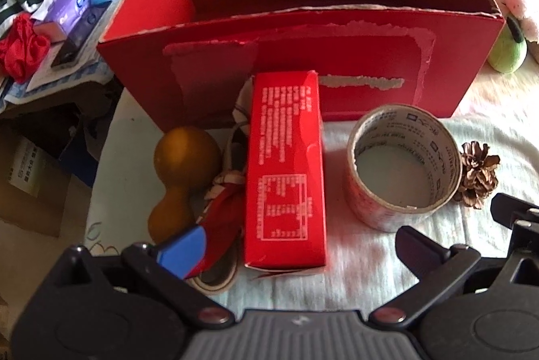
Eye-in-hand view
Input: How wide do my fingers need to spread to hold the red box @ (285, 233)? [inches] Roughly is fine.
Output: About 2 in
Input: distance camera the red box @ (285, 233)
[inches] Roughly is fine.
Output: About 6 in
